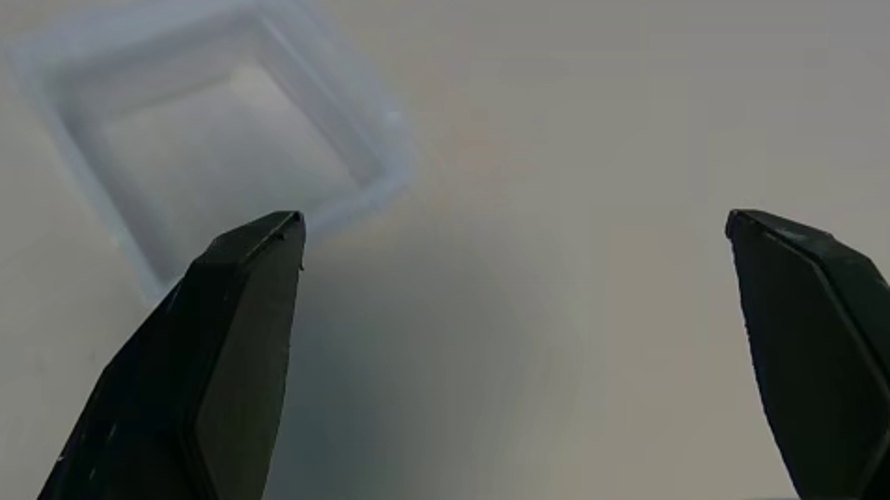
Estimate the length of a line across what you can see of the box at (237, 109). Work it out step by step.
Actual size ≈ 12.2 cm
Edges: (75, 172), (364, 61)
Size in pixels = √((364 - 75)² + (172 - 61)²) = 310 px
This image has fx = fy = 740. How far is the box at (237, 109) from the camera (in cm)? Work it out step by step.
Depth = focal length × actual size / size in pixels = 740 × 12.2 / 310 = 29.1 cm
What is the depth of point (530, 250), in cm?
28.3
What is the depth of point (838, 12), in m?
0.414
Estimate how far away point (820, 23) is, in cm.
40.4
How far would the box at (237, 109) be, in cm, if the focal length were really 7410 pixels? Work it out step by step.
Depth = focal length × actual size / size in pixels = 7410 × 12.2 / 310 = 291.6 cm
